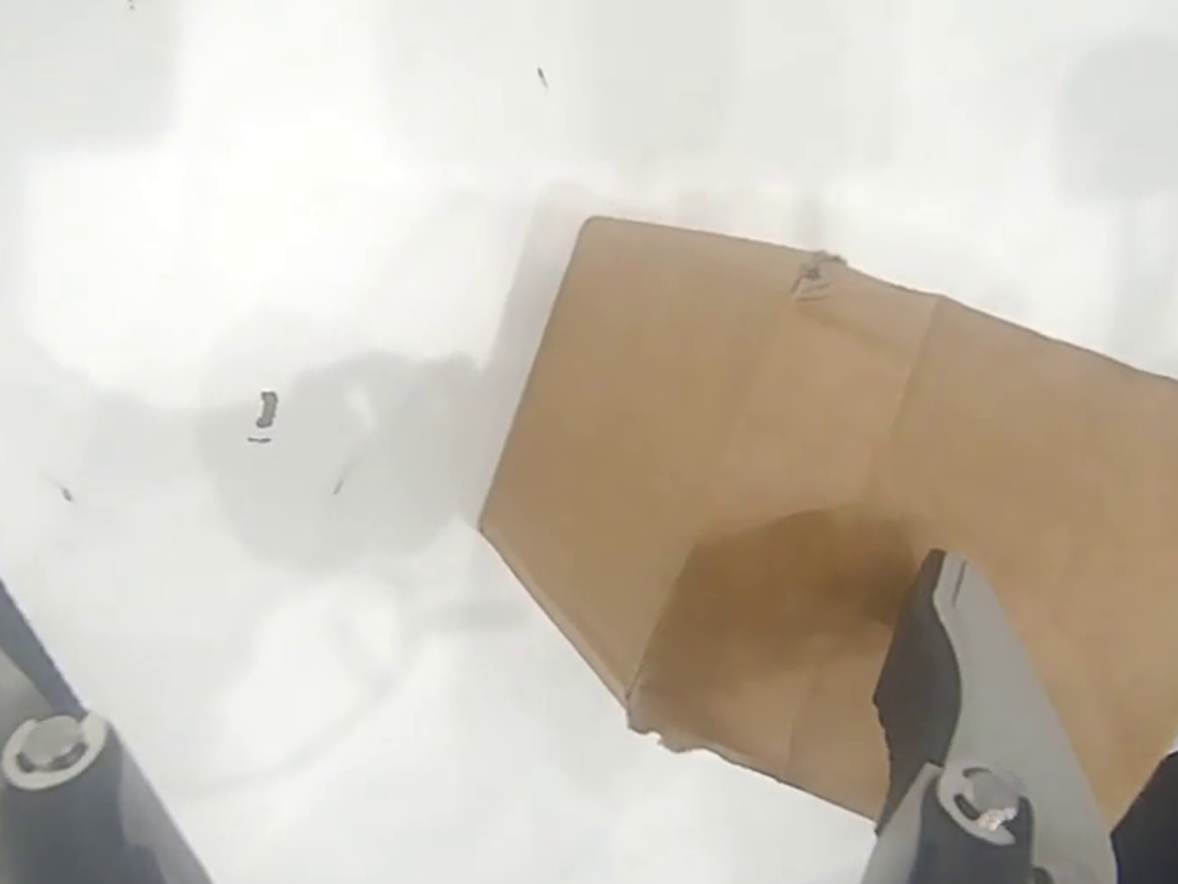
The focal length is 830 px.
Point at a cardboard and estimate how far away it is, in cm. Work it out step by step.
Position in the image: (747, 435)
Edges: (810, 791), (984, 316)
Size in the image = sqrt((984 - 810)**2 + (791 - 316)**2) = 506 px
Physical size ~ 7.9 cm
Distance = focal length * physical size / size in the image = 830 * 7.9 / 506 = 13.0 cm
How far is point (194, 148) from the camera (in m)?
0.15
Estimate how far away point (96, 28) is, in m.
0.14
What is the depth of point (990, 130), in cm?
21.3
